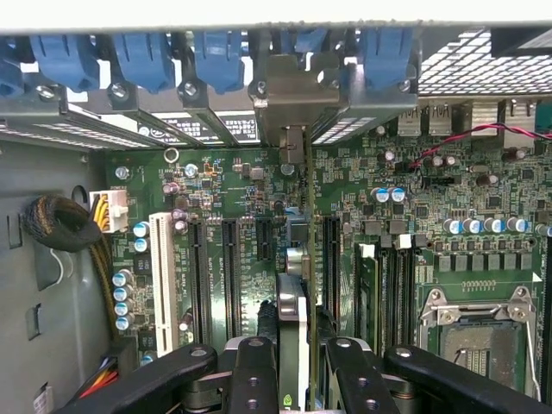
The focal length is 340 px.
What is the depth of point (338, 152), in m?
0.21
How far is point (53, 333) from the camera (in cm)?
16.4
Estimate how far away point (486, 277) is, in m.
0.21
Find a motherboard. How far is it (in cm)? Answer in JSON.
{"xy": [432, 249], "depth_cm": 21.2}
